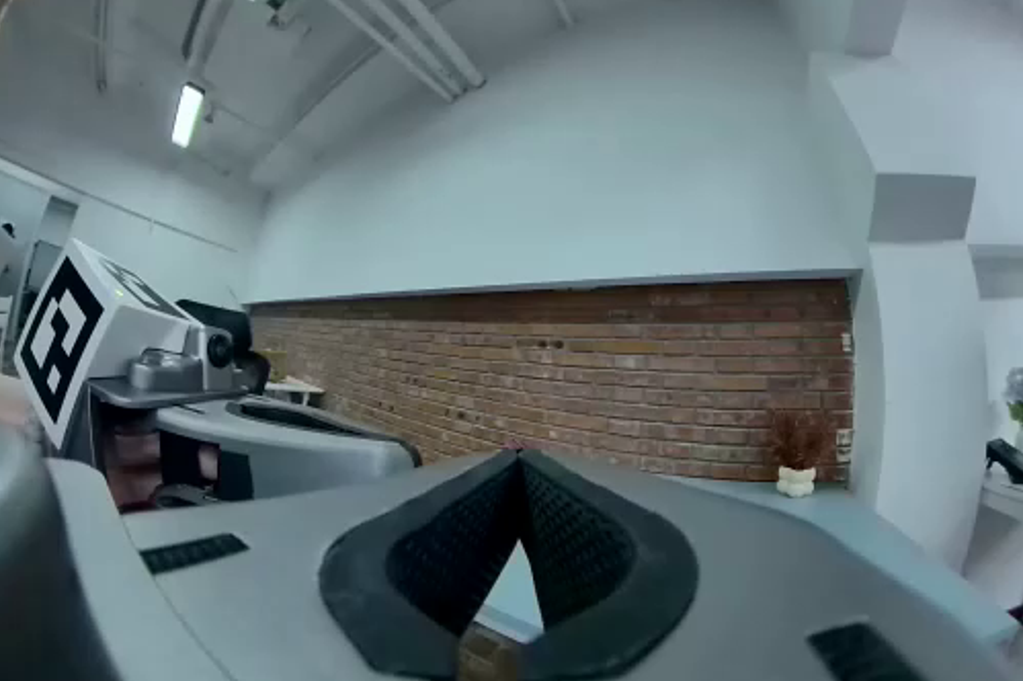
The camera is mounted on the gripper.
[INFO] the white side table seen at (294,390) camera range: 1840 mm
